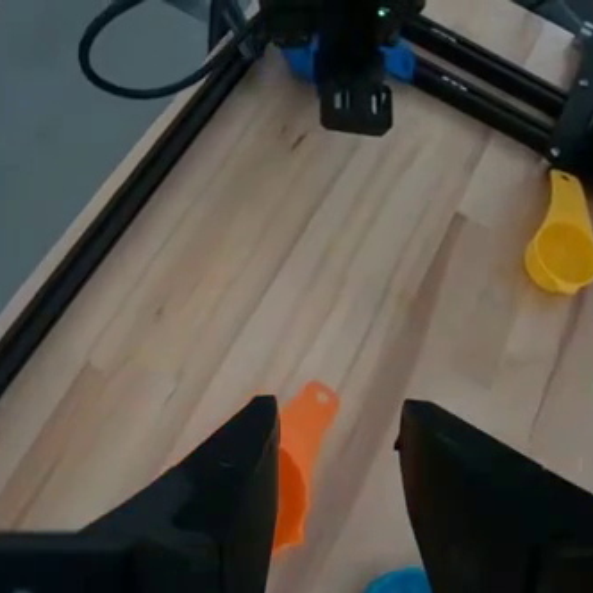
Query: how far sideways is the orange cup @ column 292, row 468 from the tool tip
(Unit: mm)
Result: left 13 mm
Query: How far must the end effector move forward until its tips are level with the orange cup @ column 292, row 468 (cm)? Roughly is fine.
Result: 24 cm
